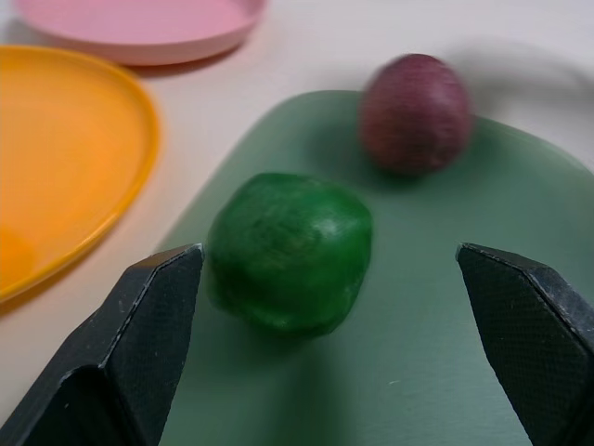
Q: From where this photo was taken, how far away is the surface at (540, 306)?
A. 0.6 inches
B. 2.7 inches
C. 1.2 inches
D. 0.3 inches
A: B. 2.7 inches
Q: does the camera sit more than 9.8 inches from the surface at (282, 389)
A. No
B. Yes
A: A. No
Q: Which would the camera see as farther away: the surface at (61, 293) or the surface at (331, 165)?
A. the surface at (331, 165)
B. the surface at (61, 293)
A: A. the surface at (331, 165)
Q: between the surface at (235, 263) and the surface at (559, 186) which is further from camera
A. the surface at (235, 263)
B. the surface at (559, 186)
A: B. the surface at (559, 186)
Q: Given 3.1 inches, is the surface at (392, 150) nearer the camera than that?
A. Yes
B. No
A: B. No
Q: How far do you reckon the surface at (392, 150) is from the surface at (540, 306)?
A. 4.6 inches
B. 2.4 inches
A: A. 4.6 inches
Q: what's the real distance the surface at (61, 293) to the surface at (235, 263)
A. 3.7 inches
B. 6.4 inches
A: A. 3.7 inches
